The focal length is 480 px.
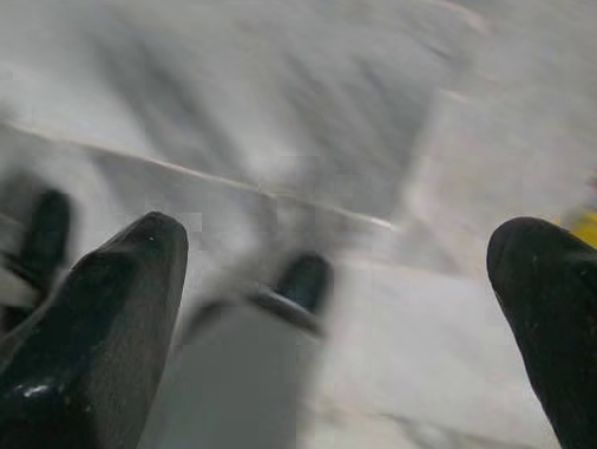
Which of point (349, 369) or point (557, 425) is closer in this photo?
point (557, 425)

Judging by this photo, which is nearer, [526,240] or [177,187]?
[526,240]

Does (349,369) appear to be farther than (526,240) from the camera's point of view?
Yes

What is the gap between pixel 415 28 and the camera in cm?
65.4

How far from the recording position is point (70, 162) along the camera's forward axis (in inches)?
25.09

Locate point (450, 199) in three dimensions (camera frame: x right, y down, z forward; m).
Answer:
(0.205, -0.035, 0.652)

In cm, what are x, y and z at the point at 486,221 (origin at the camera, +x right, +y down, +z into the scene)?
(25.5, -0.5, 65.3)

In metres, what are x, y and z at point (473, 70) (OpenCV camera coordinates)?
(0.242, -0.213, 0.657)

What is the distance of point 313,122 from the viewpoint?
0.647 metres

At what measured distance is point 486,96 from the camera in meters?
0.657

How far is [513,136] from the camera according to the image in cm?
65.7

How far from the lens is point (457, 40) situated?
65.7cm

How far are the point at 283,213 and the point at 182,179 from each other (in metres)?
0.143

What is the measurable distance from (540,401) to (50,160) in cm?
67.9

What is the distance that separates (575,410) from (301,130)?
0.594 m

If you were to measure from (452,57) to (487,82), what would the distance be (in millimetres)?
60

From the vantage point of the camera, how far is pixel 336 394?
0.642 meters

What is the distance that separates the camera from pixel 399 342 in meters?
0.647

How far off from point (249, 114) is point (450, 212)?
0.302 metres

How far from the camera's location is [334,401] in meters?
0.641

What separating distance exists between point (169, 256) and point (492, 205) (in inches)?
24.92
